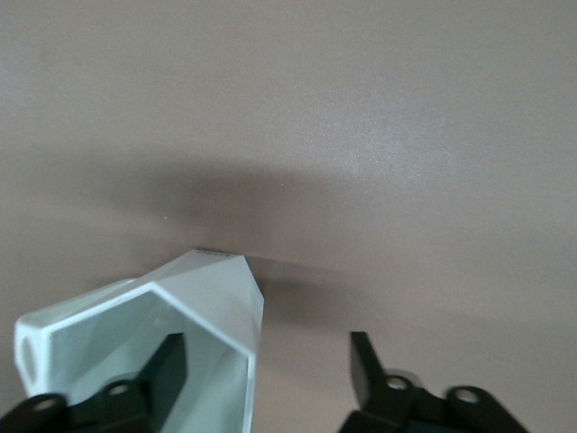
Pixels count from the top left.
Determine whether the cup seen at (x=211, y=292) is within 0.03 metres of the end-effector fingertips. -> nope
